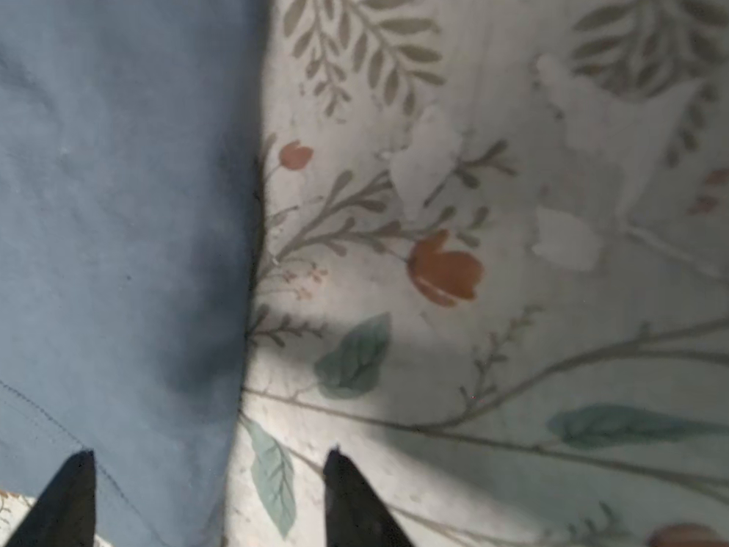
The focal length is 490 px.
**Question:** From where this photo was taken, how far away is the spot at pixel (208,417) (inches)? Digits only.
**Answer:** 4.5

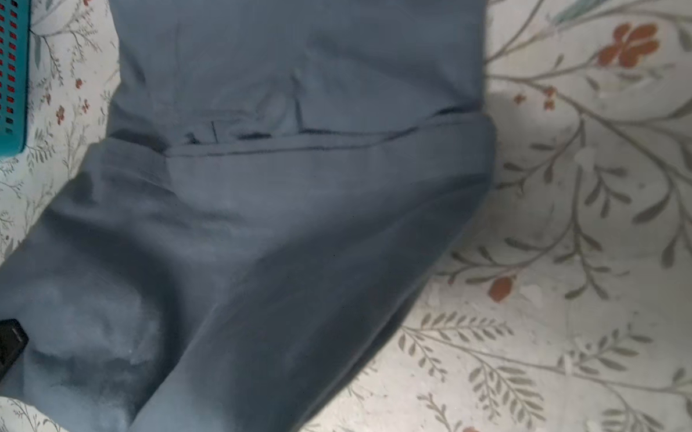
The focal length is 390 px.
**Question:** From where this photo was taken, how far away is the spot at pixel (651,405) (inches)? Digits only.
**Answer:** 6.4

